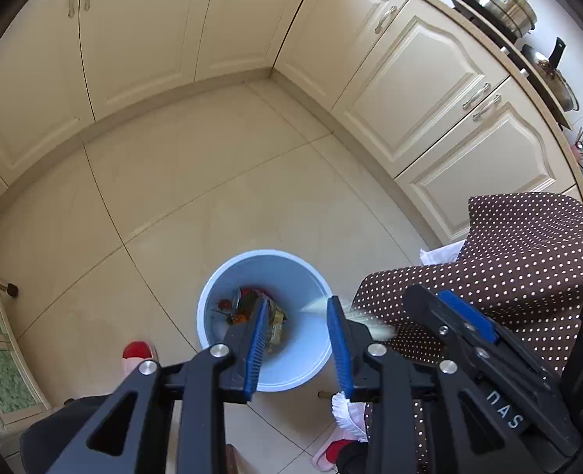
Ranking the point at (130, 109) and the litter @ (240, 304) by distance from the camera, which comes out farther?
point at (130, 109)
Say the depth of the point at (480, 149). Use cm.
58.1
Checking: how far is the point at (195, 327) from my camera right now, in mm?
549
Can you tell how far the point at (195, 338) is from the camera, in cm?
53.8
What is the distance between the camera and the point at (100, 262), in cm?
51.3
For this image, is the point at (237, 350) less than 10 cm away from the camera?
Yes
